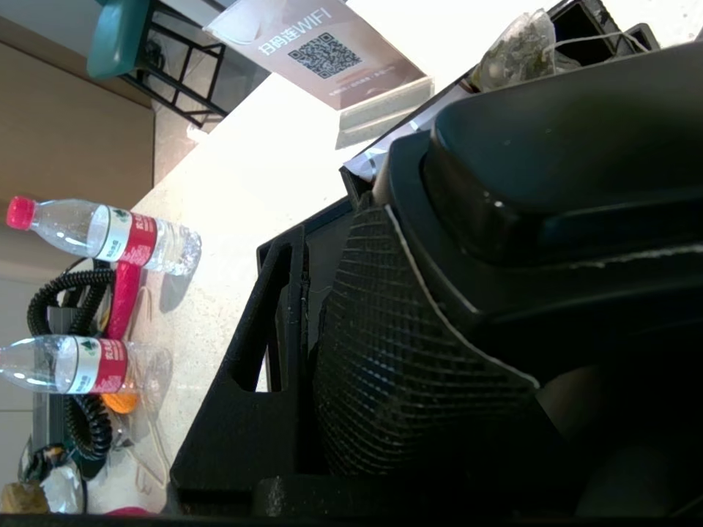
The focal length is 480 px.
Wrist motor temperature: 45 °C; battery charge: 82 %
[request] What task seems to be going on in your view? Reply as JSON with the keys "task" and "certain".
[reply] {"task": "possibly handling or tidying items on a counter", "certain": false}
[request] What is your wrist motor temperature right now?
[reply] My wrist motor temperature is 45 °C.
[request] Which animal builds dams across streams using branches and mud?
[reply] The beaver
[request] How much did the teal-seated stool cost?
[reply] I can't tell the stool's price from a photo.
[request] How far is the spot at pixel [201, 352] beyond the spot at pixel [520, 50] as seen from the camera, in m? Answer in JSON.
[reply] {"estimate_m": 0.32}
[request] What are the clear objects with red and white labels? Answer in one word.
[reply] Bottles
